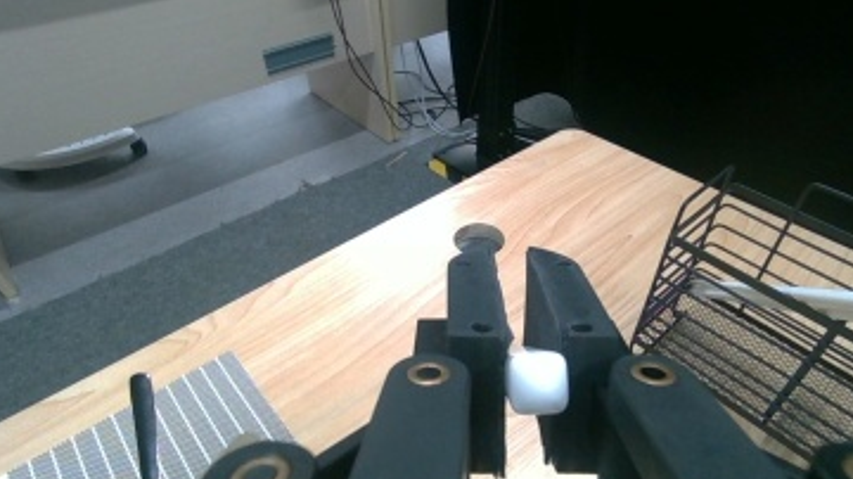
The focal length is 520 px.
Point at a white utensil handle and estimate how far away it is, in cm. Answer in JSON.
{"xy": [536, 380], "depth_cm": 7.8}
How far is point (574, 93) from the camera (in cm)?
161.1
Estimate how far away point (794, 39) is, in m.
1.066
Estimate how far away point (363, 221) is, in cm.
149.4
